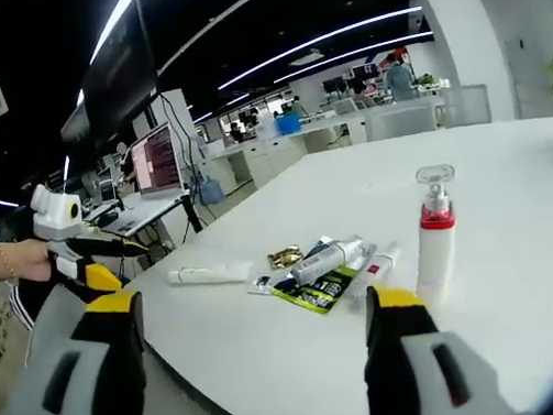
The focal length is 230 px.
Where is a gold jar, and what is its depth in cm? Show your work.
Position in the image: (287, 257)
Edges: (269, 264), (301, 251)
Size in the image = sqrt((301 - 269)^2 + (264 - 251)^2) = 35 px
Real size: about 6.5 cm
Depth = focal length * real size / size in the image = 230 * 6.5 / 35 = 42.7 cm
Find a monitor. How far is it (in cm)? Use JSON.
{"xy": [156, 163], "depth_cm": 77.3}
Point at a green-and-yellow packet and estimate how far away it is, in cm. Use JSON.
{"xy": [322, 290], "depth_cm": 30.3}
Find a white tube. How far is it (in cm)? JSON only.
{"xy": [210, 275], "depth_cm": 42.7}
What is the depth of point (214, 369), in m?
0.22
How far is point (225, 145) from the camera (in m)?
4.19
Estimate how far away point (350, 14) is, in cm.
304.1
